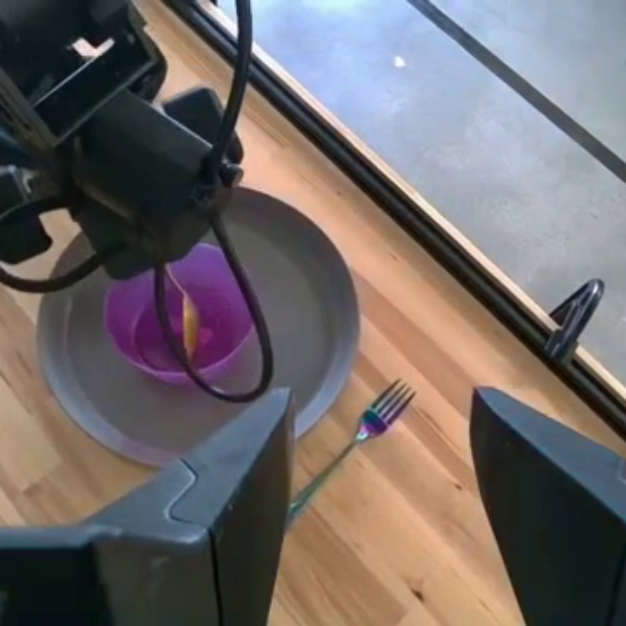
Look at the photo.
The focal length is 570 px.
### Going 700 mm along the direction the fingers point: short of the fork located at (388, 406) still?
no

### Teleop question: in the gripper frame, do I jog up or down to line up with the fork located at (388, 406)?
down

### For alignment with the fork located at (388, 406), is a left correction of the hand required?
no

